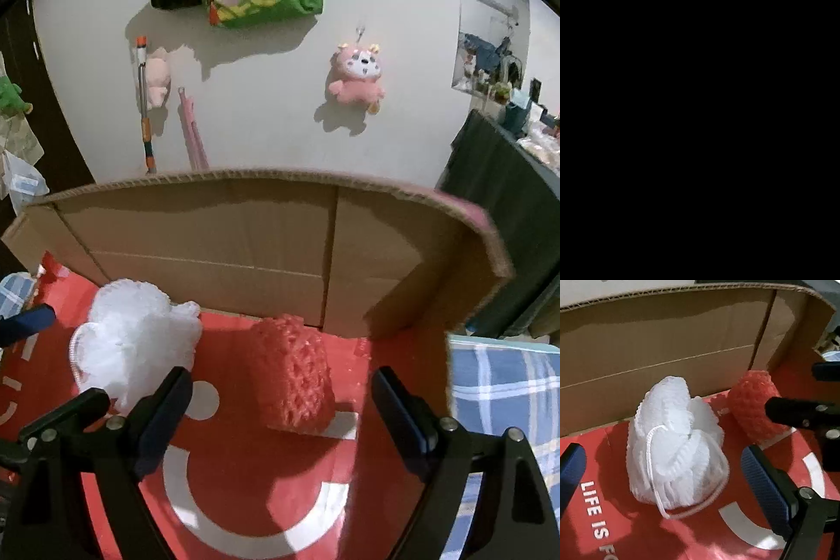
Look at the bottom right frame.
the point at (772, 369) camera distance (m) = 0.273
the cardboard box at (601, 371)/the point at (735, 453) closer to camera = cardboard box at (601, 371)
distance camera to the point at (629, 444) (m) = 0.136
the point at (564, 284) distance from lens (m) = 0.671
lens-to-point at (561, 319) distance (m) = 0.101
